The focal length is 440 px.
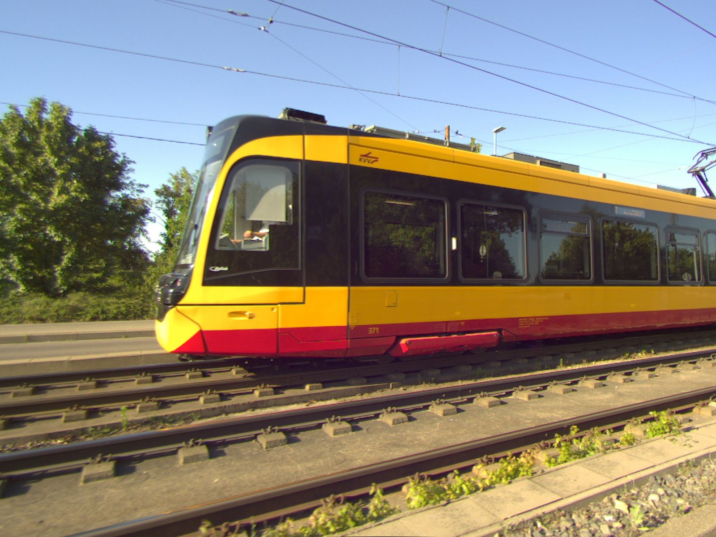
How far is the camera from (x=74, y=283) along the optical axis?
1441cm

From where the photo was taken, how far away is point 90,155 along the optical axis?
14.6 m

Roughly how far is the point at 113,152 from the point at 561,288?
1426 cm

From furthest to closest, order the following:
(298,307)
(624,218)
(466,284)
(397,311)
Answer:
(624,218), (466,284), (397,311), (298,307)

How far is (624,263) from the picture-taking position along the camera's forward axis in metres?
12.3

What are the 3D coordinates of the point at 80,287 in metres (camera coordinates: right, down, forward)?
(-9.12, 0.60, 15.14)

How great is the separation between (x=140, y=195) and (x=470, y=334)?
43.9 meters

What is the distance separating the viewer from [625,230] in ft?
40.6

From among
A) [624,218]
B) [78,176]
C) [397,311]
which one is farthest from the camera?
[78,176]

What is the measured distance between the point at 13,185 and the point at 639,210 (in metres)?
16.2

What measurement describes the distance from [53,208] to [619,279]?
14839 mm

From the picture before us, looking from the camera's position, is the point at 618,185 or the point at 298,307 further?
the point at 618,185

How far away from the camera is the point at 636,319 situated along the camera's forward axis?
29.3 ft

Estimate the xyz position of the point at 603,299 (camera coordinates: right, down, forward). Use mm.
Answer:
(4882, 593, 8480)

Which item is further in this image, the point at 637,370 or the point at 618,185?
the point at 618,185

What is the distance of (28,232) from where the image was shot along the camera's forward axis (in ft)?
46.4

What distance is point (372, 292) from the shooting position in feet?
20.1

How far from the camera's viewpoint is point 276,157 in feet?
18.9

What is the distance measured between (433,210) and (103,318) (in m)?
10.4

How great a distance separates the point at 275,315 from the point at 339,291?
0.89 metres

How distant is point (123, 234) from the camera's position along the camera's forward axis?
1476cm

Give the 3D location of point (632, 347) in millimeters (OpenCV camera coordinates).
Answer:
(5860, 1623, 9049)

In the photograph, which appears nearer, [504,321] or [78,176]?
[504,321]
